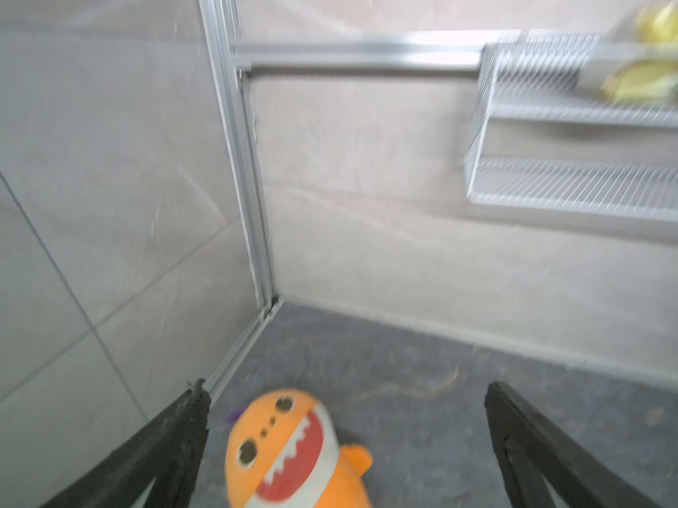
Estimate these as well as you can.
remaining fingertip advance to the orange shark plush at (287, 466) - 9.6 centimeters
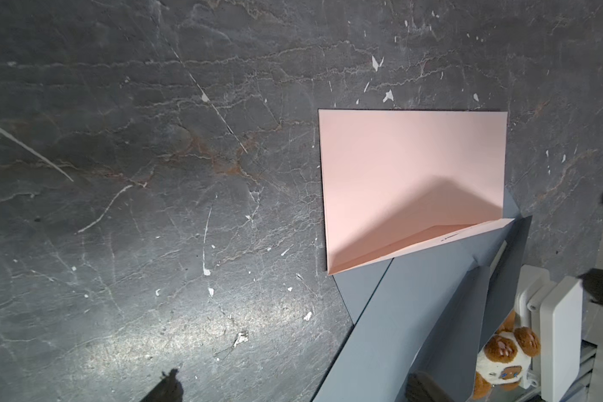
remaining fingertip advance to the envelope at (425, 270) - 16.2 centimeters
